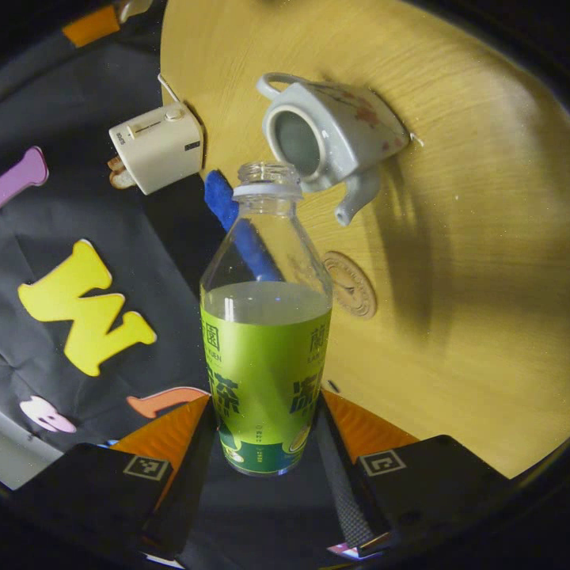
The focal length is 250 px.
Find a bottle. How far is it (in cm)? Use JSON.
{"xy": [267, 282], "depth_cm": 9.2}
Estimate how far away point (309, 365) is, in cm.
10.0
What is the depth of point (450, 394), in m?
0.215
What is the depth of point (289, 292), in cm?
9.2
